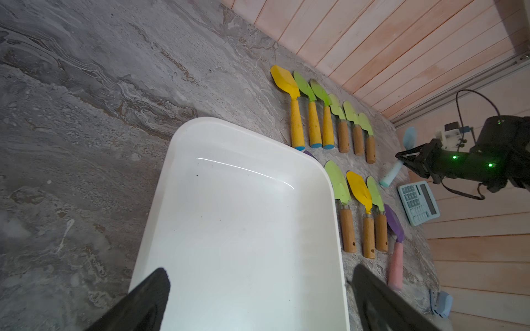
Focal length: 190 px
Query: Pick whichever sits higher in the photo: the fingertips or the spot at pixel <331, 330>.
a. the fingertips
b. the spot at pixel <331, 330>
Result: a
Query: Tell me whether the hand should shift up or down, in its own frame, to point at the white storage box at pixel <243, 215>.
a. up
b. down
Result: b
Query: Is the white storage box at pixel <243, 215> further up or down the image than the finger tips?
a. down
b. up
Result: b
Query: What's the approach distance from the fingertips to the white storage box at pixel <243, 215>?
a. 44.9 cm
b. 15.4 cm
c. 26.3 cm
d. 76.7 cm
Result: b
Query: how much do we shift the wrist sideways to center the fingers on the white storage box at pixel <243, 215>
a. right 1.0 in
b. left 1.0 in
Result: b
